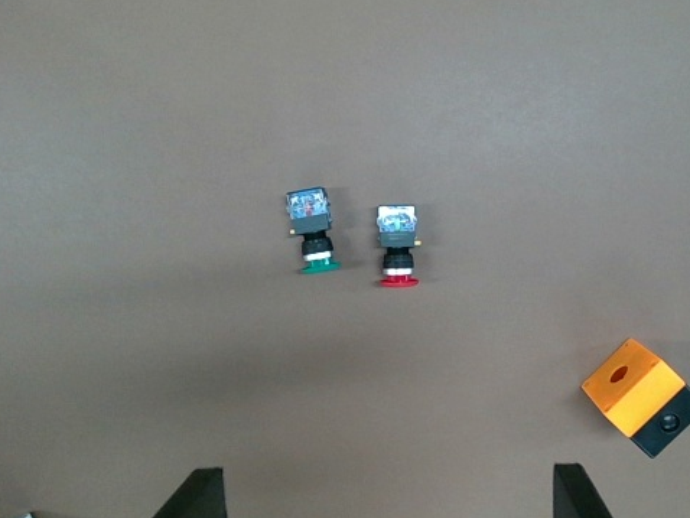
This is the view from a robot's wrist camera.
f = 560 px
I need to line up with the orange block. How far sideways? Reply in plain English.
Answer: 199 millimetres to the right, approximately.
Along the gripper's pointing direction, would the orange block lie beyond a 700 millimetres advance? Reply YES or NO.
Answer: NO
